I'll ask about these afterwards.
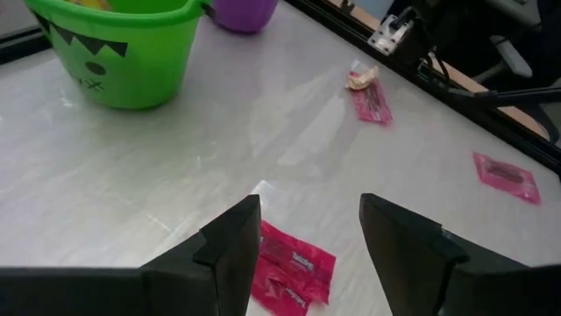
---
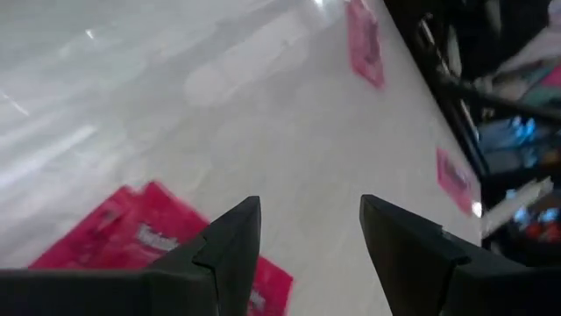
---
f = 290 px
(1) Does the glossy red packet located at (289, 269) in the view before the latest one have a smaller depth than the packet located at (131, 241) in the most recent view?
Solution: nope
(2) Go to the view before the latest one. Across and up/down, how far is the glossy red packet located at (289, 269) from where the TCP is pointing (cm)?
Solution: 0.4 centimetres left; 13.0 centimetres down
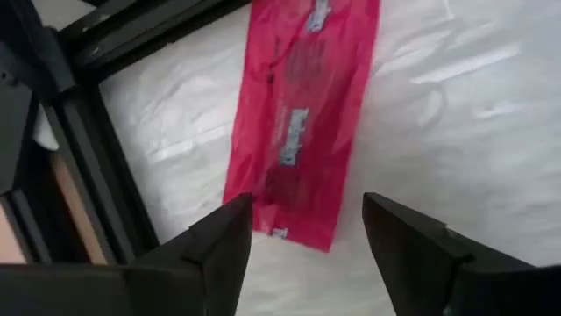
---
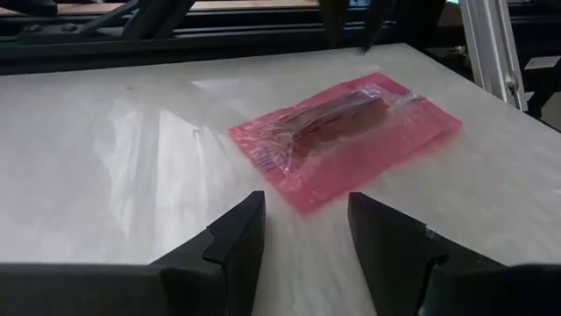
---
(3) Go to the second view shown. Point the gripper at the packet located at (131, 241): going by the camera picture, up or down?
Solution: down
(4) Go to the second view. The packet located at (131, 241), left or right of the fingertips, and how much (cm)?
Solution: 7.4 centimetres left
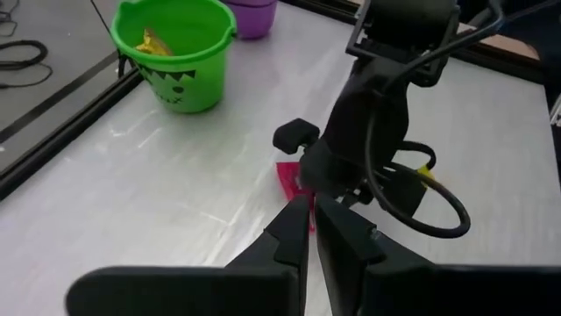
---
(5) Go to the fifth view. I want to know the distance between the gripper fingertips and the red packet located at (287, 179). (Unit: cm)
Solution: around 30.3 centimetres
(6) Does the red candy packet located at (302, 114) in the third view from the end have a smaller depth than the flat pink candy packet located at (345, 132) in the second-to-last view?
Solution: yep
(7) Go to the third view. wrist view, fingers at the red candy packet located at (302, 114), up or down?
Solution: up
